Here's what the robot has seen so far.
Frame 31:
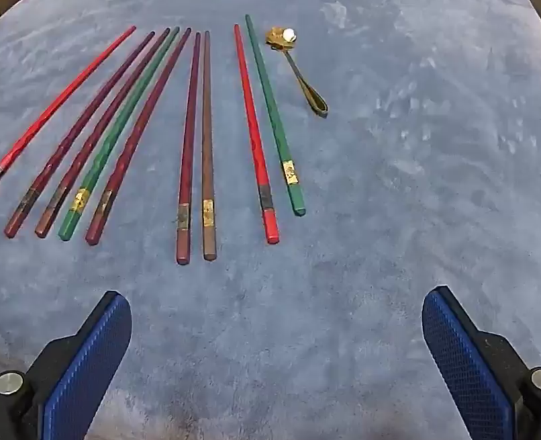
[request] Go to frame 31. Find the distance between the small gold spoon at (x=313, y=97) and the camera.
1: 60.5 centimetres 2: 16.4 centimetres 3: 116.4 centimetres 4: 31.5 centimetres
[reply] 4
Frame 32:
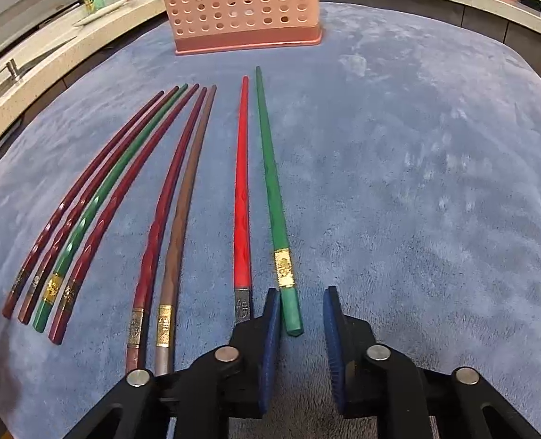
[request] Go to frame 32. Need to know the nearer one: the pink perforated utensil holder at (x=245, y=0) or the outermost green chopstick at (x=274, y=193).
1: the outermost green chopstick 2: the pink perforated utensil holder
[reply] 1
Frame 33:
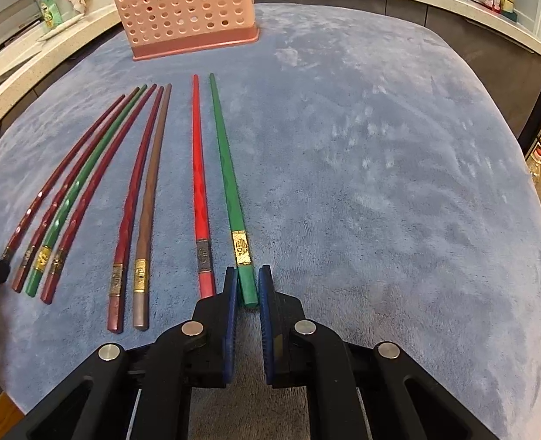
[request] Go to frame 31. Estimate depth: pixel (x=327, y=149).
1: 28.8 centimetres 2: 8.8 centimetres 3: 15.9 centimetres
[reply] 1
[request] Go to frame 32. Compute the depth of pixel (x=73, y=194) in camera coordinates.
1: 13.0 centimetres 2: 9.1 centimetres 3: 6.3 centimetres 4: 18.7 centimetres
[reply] 4
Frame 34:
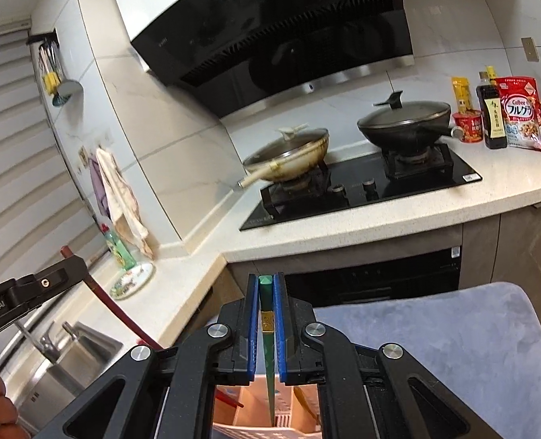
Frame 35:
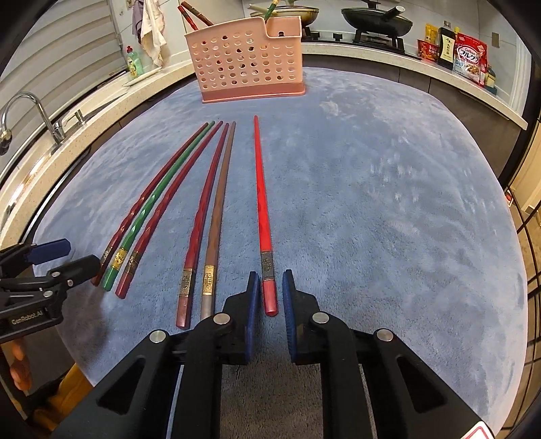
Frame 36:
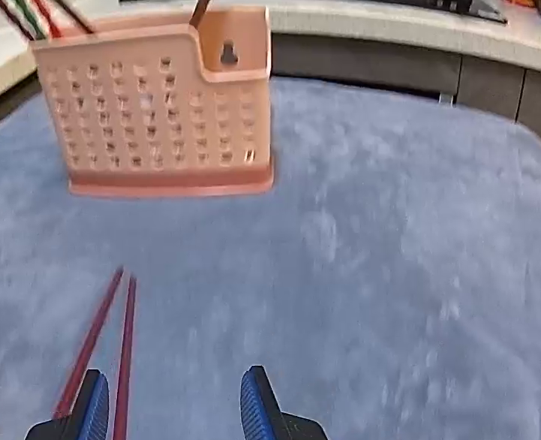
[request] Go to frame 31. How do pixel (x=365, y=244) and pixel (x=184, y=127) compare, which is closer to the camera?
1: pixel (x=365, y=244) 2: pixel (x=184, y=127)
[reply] 1
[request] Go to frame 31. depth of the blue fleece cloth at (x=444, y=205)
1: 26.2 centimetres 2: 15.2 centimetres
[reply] 1
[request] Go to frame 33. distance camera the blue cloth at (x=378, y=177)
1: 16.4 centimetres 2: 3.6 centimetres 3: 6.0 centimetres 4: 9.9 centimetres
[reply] 1
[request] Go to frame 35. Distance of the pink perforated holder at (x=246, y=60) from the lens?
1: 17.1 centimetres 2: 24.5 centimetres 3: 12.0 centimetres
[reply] 2
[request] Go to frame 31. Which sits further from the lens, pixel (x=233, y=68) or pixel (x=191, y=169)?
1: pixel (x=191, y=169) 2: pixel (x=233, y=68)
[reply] 2
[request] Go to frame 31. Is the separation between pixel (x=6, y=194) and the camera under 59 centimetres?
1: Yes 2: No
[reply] 1
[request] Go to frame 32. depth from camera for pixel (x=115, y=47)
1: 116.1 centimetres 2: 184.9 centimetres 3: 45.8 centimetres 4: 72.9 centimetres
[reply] 3
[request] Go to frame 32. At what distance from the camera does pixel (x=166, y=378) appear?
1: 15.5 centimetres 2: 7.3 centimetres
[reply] 2
